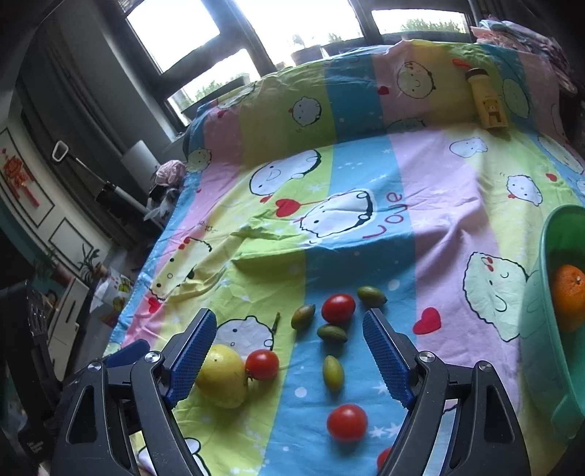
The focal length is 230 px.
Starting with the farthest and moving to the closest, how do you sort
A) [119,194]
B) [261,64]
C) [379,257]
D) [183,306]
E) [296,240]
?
[119,194], [261,64], [183,306], [296,240], [379,257]

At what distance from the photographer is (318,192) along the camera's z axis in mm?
360

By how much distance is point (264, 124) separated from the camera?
50.7 cm

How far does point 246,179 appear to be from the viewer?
0.487m

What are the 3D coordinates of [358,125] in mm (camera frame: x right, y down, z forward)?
(156, -290, 449)

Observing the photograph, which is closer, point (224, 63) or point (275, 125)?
point (275, 125)

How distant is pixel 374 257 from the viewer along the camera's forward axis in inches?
8.61

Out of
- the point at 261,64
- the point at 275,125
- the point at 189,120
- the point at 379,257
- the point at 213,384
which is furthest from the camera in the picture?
the point at 189,120

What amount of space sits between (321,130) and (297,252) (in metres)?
0.372

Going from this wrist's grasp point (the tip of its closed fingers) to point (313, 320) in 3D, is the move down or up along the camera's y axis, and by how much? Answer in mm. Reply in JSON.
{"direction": "down", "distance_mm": 35}

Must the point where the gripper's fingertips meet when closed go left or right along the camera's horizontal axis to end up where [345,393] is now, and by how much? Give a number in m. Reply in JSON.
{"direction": "right", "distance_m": 0.046}

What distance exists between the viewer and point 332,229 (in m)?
0.269

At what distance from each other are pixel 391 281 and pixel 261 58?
47.04 inches

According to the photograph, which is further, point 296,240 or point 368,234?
point 296,240

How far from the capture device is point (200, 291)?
31.8cm

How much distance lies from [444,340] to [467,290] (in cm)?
4.6

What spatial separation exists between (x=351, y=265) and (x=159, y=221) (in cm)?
69.2

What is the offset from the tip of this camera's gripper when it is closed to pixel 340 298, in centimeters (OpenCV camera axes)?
(4.6, 0.8, 7.5)

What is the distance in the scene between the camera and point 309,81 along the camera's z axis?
42.7 centimetres

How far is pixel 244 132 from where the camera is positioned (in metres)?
0.529

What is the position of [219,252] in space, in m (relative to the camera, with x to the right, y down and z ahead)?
(-0.109, 0.003, 0.336)

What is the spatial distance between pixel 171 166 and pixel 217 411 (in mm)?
793

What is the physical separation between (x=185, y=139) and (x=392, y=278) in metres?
0.704

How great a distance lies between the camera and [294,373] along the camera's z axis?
19.4 centimetres

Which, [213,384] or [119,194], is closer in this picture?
[213,384]

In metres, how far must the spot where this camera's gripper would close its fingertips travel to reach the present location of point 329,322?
0.090

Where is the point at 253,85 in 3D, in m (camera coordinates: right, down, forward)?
(-0.101, -0.453, 0.495)
